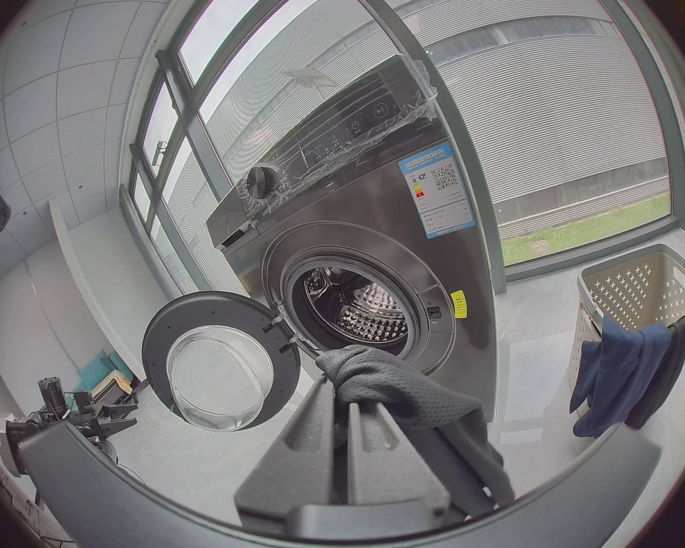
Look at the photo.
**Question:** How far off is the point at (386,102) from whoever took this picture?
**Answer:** 7.5 in.

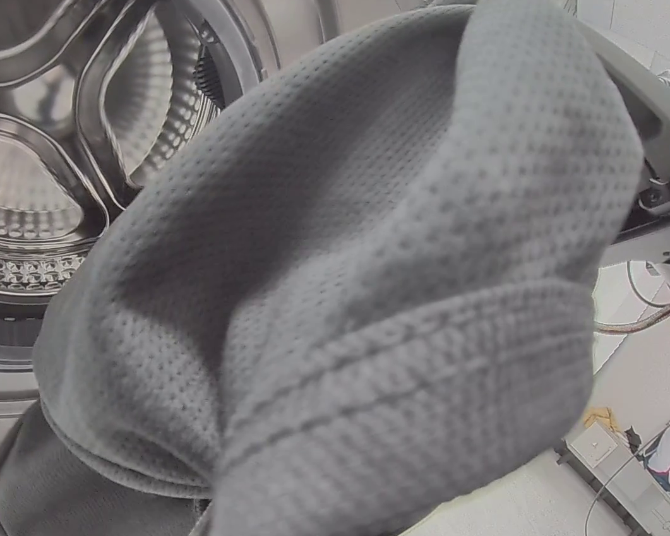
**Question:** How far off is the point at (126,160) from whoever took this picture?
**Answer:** 17.2 in.

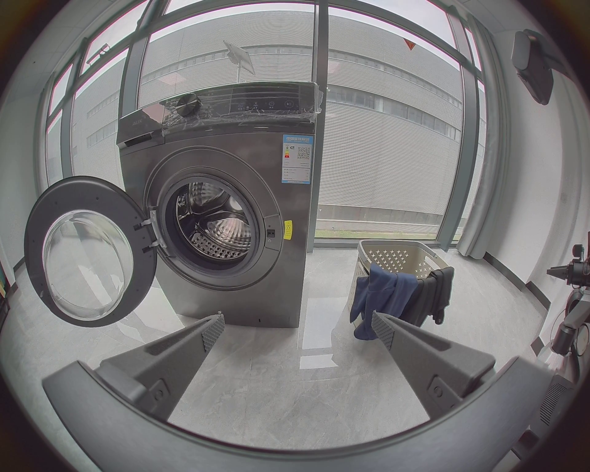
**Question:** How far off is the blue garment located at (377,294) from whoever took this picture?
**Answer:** 18.4 in.

